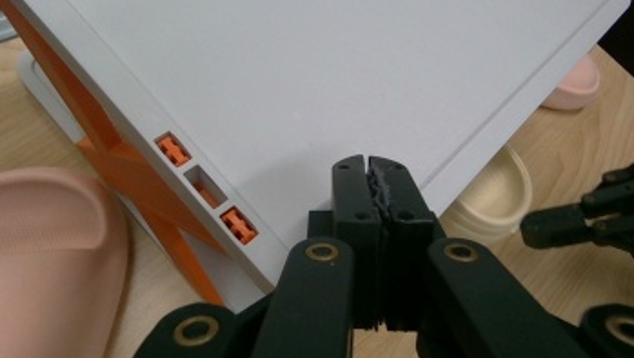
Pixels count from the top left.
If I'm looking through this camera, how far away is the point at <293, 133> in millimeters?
119 mm.
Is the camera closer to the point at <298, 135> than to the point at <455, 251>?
No.
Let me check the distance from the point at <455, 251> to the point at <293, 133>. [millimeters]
62 mm.
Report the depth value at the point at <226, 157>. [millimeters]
110 mm.
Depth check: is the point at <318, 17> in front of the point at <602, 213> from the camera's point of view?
Yes.
